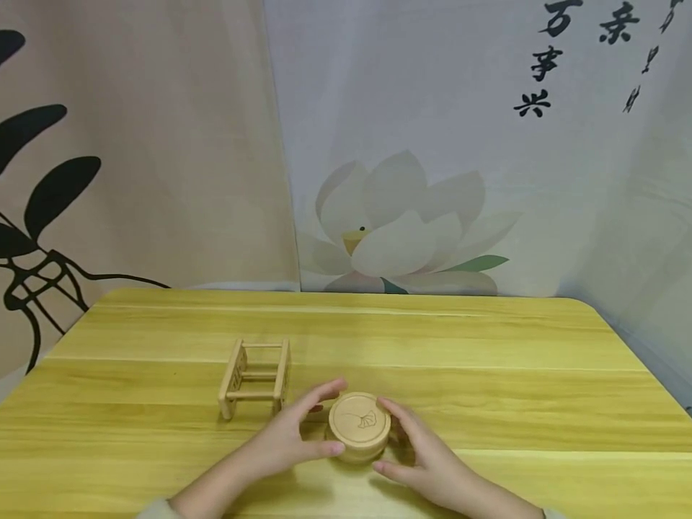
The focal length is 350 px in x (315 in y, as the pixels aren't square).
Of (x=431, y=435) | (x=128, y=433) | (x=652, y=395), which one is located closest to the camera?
(x=431, y=435)

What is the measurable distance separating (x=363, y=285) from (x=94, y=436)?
1.631 feet

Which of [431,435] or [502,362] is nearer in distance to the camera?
[431,435]

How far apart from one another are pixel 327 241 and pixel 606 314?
57.2 centimetres

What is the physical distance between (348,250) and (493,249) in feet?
0.915

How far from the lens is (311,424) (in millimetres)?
472

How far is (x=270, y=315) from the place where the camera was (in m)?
0.645

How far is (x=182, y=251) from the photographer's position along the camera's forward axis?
645mm

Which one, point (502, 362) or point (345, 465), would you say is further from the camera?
point (502, 362)

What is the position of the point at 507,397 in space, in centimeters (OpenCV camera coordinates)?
(24.3, 22.9, 51.6)

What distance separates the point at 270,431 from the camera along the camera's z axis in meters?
0.385

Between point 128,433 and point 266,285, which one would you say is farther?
point 266,285

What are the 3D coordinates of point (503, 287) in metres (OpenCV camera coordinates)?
(0.329, 0.065, 0.718)

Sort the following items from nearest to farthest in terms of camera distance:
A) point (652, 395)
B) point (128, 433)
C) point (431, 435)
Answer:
1. point (431, 435)
2. point (128, 433)
3. point (652, 395)

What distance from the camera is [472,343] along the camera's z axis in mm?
601

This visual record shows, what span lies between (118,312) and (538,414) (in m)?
0.732

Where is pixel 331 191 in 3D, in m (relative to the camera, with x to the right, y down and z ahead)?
(-0.024, -0.125, 0.576)

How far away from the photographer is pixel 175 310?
2.160ft

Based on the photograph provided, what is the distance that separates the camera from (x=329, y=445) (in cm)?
36.3

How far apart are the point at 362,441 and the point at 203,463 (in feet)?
0.633

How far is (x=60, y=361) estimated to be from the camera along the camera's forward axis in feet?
1.793

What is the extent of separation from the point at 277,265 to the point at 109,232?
29.8 cm

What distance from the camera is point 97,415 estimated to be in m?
0.472
